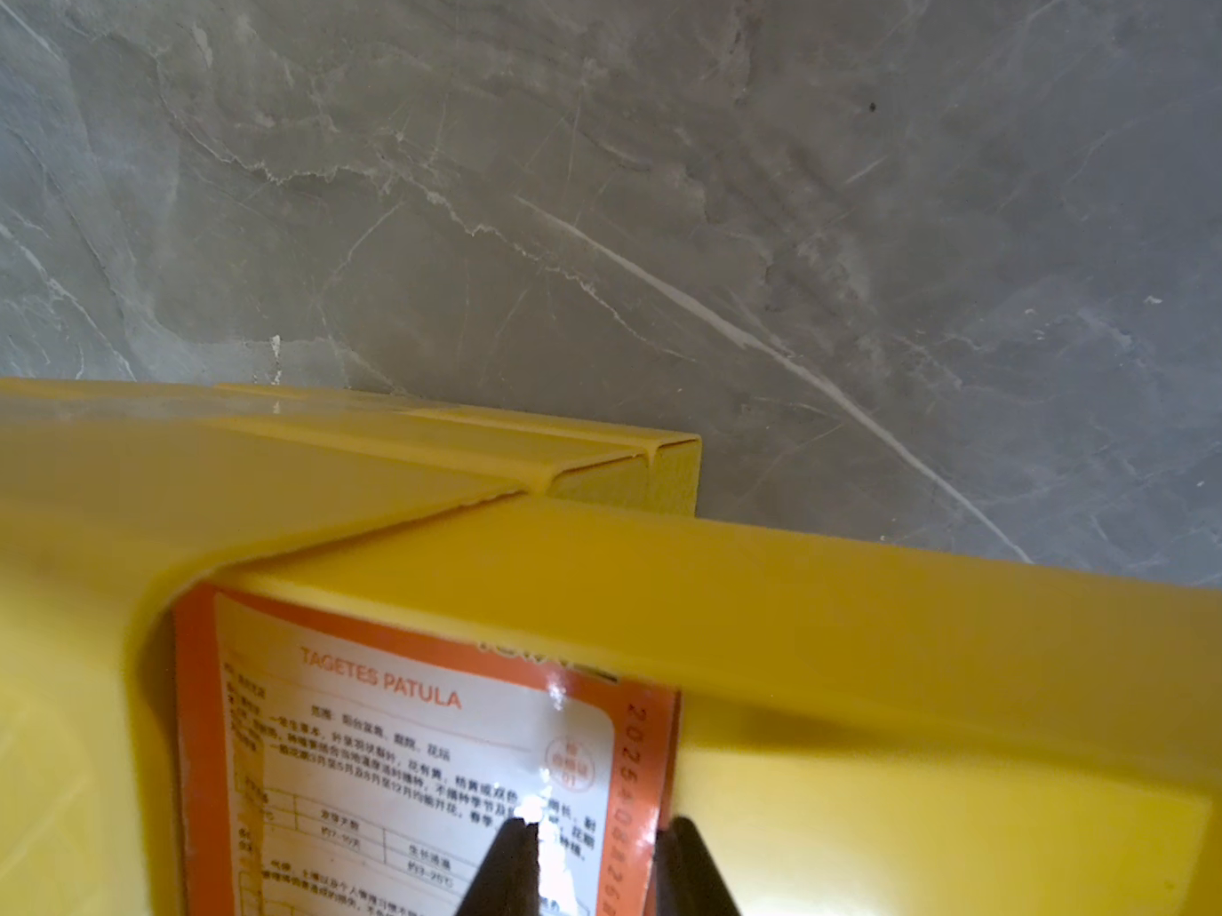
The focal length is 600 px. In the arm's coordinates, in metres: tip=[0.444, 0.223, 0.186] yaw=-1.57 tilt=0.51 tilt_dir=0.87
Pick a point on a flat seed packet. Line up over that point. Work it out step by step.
Flat seed packet: pixel (418, 805)
Spot straight below the gripper: (595, 822)
Gap right in the picture ≈ -0.036 m
Gap up in the picture ≈ -0.006 m (measured parallel to the ground, though from here the point appears above the landing spot)
Picture right, in the arm's axes = (cos(yaw), sin(yaw)) = (cos(-1.57), sin(-1.57)) = (0.001, -1.000)
Picture up, in the arm's axes = (-sin(yaw), cos(yaw)) = (1.000, 0.001)
Move = gap right · picture right + gap up · picture up = -0.036 · (0.001, -1.000) + (-0.006) · (1.000, 0.001) = (-0.006, 0.036) m
New position = tip + move = (0.444, 0.223) + (-0.006, 0.036) = (0.438, 0.259) m
Distance to move = √((-0.006)² + 0.036²) = 0.036 m
Lined up already (within 0.02 m)? 0.036 ≥ 0.02, so no
